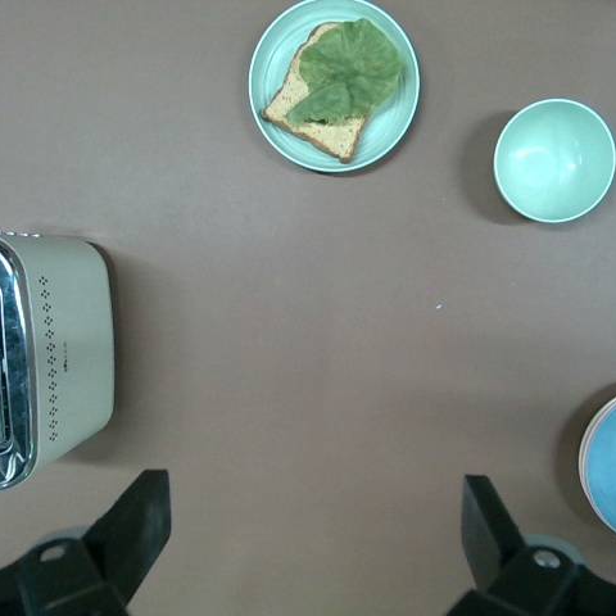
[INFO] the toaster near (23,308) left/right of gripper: Left
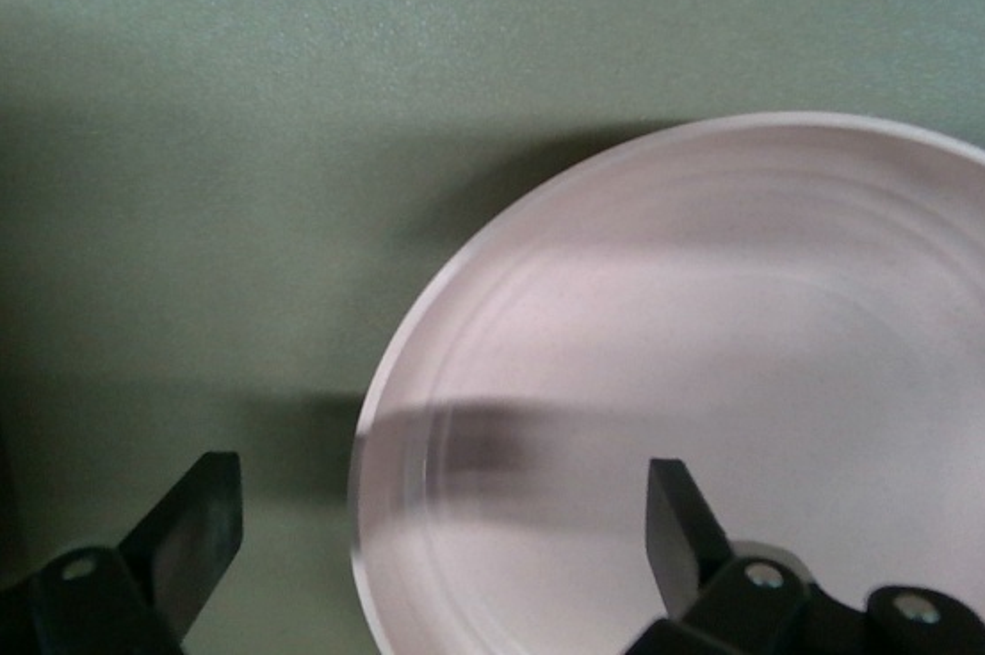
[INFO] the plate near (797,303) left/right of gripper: Right
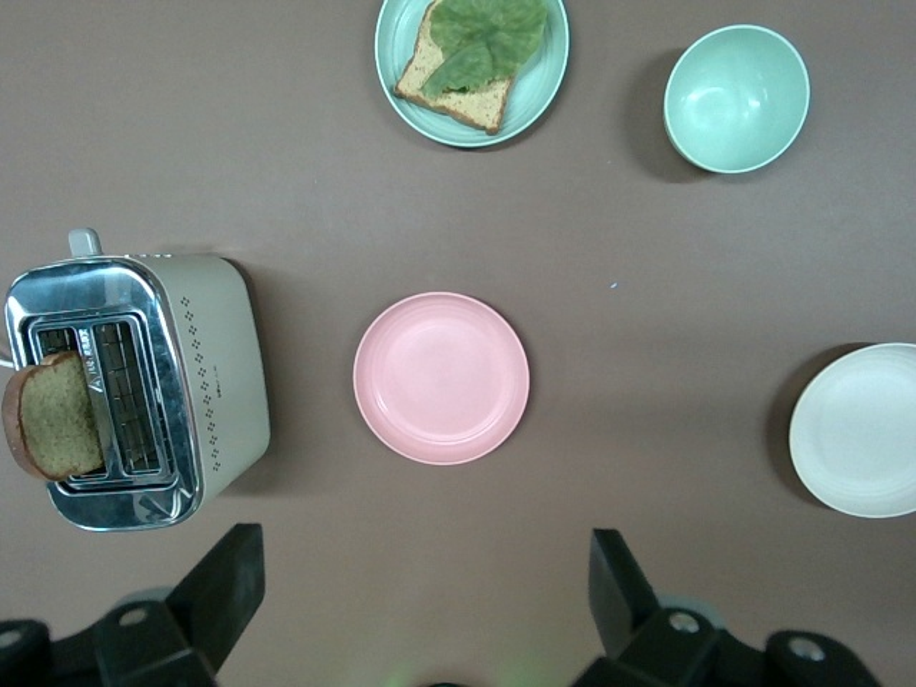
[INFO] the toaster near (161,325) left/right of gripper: Left
